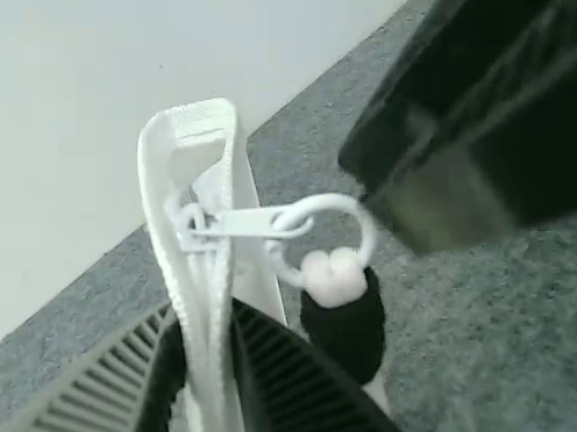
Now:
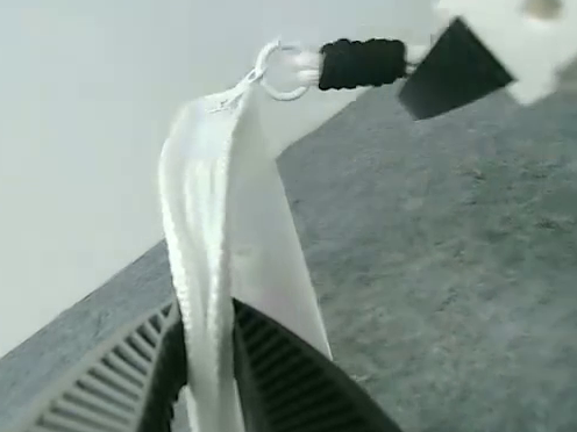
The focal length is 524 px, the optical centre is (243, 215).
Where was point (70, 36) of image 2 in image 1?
[0, 64]
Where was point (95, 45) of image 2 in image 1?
[27, 72]
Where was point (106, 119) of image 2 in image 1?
[44, 143]
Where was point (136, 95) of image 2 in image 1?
[73, 118]
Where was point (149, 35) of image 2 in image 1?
[81, 58]
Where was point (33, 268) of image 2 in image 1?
out of view
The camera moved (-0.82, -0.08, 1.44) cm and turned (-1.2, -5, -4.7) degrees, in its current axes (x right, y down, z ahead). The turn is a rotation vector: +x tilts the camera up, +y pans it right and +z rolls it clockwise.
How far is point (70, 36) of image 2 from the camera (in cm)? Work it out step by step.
In image 1: (0, 64)
Lens distortion: small
Corrected for the turn = (0, 64) rotated by (1.2, 5, 4.7) degrees = (65, 40)
Disparity in x = 65 - 70 = -5 px, too small to triangulate
Depth: about 46.5 cm
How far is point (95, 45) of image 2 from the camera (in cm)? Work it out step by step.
In image 1: (27, 72)
Lens distortion: small
Corrected for the turn = (27, 72) rotated by (1.2, 5, 4.7) degrees = (90, 50)
Disparity in x = 90 - 95 = -5 px, too small to triangulate
Depth: about 47.9 cm
